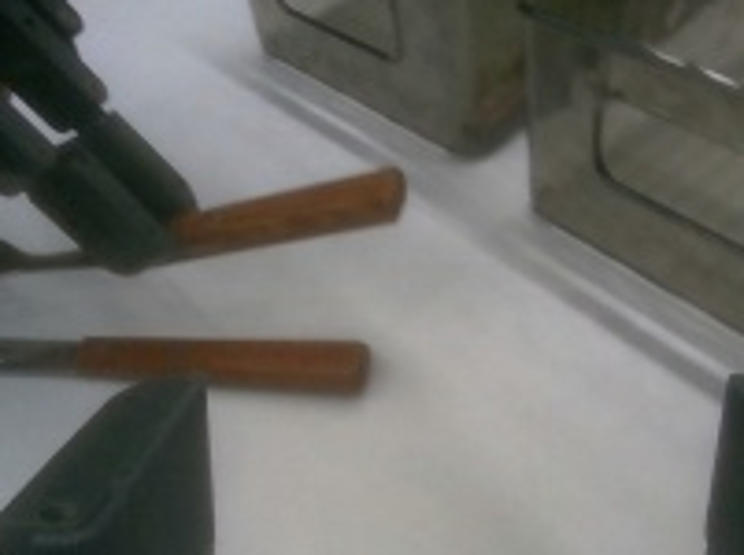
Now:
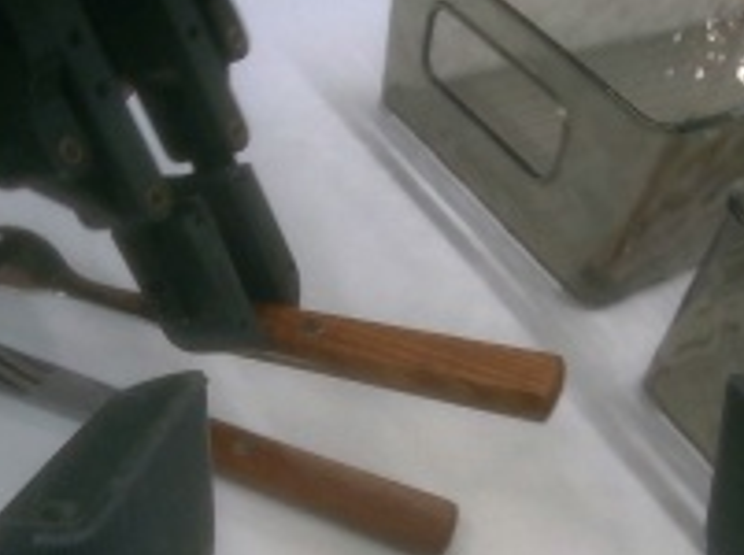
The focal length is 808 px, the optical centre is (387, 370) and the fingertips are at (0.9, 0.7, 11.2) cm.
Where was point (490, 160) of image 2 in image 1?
[351, 61]
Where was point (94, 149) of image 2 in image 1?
out of view
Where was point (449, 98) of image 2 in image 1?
[306, 21]
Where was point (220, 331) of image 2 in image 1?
[135, 244]
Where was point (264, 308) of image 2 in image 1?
[170, 221]
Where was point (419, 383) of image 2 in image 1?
[296, 229]
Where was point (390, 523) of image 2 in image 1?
[312, 376]
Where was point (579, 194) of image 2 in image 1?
[424, 58]
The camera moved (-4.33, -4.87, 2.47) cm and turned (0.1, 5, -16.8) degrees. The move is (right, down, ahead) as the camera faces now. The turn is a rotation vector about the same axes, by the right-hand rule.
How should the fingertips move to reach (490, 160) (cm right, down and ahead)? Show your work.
Match in image 1: (351, 61)
Lens distortion: small
With the camera's turn undone = (351, 61) rotated by (-0.1, -5, 16.8) degrees = (372, 54)
Shift in x = 372 - 490 = -118 px
Pixels from centre = 372 - 387 = -15 px
Depth = (focal length · move right - pixels from centre · move ahead) / shift = (808 · (-4.33) - (-15) · 2.47) / (-118) = (-3498.64 - (-37.05)) / (-118) = -3461.59 / (-118) = 29.3 cm
Right of the camera = (x - centre x) · depth / focal length = (490 - 387) · 29.3 / 808 = 3.7 cm
Down from the camera = (y - centre y) · depth / focal length = (160 - 370) · 29.3 / 808 = -7.6 cm
Offset = (right, down, depth) - fingertips = (3.7, -7.6, 29.3) - (0.9, 0.7, 11.2) = (2.8, -8.3, 18.1) cm
Between the fingers? no
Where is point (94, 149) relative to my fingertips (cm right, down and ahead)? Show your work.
Match in image 1: out of view, so can't triangulate
Depth by eye ≈ 15.7 cm
Right of the camera = (x - centre x) · depth / focal length = (94 - 387) · 15.7 / 808 = -5.7 cm
Down from the camera = (y - centre y) · depth / focal length = (149 - 370) · 15.7 / 808 = -4.3 cm
Offset = (right, down, depth) - fingertips = (-5.7, -4.3, 15.7) - (0.9, 0.7, 11.2) = (-6.6, -5.0, 4.5) cm
Between the fingers? no
